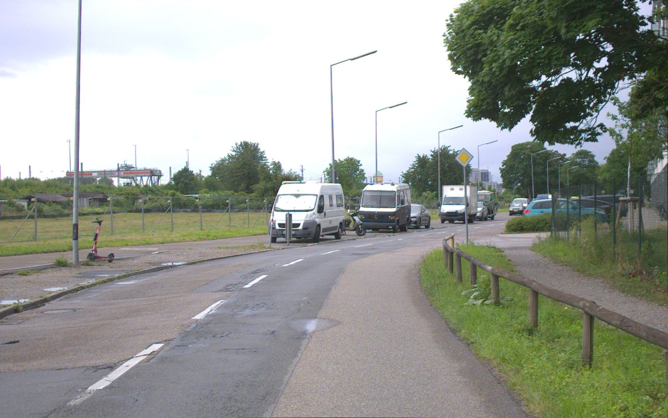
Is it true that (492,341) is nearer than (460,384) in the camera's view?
No

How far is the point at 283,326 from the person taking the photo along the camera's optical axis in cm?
1472

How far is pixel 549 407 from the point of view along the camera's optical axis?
27.6 ft

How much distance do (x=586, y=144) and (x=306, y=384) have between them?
58.1 ft

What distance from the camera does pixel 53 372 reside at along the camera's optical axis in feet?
36.2

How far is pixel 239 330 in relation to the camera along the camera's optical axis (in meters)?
14.2

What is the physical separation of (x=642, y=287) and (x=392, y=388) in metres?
10.1

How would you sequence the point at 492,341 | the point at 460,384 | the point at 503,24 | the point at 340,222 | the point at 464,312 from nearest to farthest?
the point at 460,384 → the point at 492,341 → the point at 464,312 → the point at 503,24 → the point at 340,222

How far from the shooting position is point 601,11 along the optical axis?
20368 millimetres

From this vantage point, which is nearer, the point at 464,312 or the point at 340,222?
the point at 464,312

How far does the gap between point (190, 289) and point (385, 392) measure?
13192 mm

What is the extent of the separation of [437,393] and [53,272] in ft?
68.7

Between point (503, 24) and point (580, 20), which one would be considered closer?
point (580, 20)

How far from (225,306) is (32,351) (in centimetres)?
498

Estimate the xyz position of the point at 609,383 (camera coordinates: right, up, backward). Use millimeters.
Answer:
(1964, -1258, -8450)

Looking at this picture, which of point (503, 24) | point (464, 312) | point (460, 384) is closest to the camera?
point (460, 384)

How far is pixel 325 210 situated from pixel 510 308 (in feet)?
112

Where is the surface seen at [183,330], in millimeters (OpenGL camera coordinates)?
(-1772, -1483, -14221)

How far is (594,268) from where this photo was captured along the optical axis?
24397 millimetres

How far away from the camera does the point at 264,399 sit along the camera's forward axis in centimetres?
884

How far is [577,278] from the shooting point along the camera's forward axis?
22329mm

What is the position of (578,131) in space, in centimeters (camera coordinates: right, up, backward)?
(527, 154, -2542)

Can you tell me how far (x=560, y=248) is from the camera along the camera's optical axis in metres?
33.5
